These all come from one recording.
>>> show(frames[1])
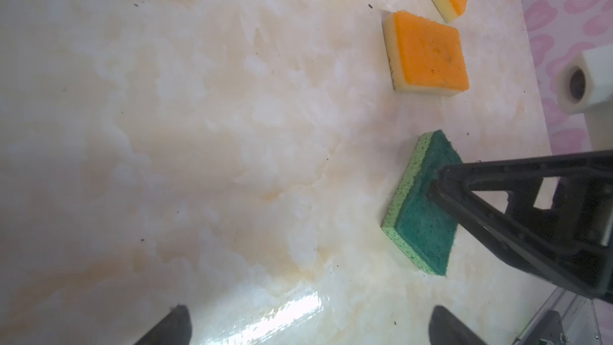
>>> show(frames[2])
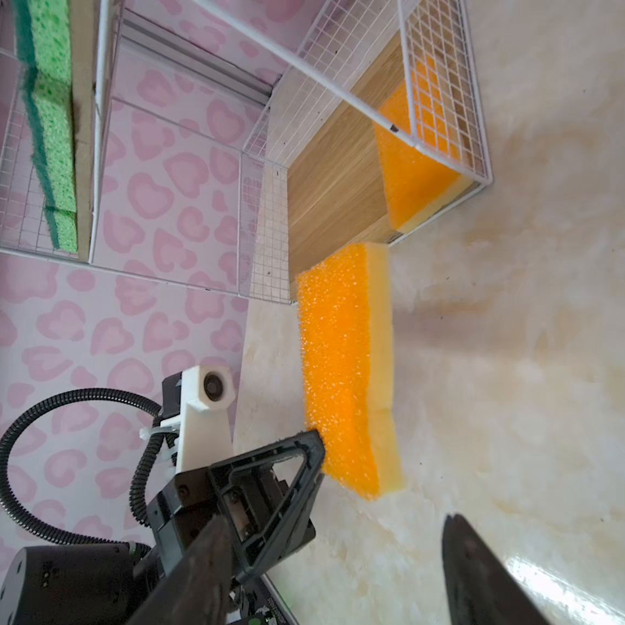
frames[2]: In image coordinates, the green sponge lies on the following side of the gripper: left.
